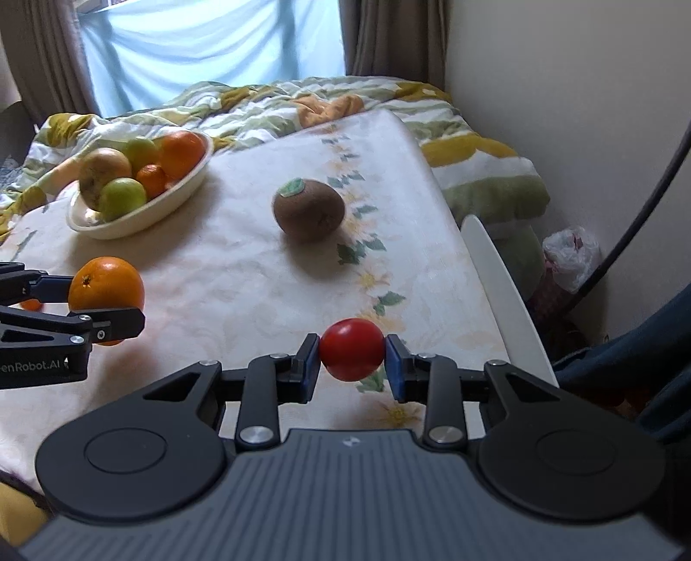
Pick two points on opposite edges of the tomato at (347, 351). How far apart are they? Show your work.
Real span ≈ 2.7 cm
Endpoints: (325, 366), (380, 330)
Span in the image = √((380 - 325)² + (366 - 330)²) = 66 px
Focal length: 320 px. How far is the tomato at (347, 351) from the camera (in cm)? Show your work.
Depth = focal length · real span / span in the image = 320 · 2.7 / 66 = 13.1 cm
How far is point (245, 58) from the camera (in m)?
1.20
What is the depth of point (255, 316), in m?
0.20
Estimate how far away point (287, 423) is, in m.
0.15
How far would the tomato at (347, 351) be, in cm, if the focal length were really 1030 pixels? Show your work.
Depth = focal length · real span / span in the image = 1030 · 2.7 / 66 = 42.1 cm
